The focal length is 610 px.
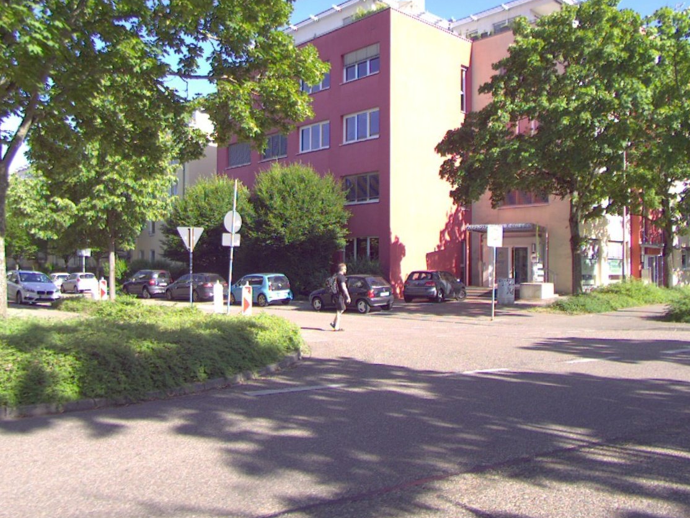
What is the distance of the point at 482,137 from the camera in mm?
24062

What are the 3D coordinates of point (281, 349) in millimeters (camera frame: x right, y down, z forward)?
(-1099, 1487, 10396)

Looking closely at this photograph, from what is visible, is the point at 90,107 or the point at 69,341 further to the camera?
the point at 90,107

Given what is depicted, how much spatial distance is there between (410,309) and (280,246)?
1072cm

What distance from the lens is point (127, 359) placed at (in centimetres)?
711

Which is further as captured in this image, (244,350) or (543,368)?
(543,368)

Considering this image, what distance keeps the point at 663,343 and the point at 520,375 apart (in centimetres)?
588

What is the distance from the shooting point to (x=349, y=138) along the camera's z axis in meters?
34.9

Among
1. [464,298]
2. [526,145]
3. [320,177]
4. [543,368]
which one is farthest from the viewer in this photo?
[320,177]

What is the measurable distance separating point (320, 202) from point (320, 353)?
22.0 metres

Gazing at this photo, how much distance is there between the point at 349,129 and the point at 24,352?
30675mm

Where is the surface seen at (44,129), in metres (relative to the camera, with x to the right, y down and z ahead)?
(-6.09, -2.54, 11.72)

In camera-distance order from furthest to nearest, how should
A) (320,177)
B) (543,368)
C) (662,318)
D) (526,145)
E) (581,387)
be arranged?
(320,177)
(526,145)
(662,318)
(543,368)
(581,387)

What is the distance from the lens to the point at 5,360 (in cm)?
636

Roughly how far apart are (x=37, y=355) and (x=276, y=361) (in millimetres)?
3887

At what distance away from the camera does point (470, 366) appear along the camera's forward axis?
9693 millimetres

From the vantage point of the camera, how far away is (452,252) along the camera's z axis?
123 ft

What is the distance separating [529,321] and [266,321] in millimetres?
10713

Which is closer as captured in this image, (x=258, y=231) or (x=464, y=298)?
(x=464, y=298)

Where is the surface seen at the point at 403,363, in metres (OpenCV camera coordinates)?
(0.91, 1.60, 9.93)

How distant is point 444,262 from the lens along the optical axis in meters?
36.9

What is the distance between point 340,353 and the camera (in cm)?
1114

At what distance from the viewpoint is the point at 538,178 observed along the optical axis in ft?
80.5
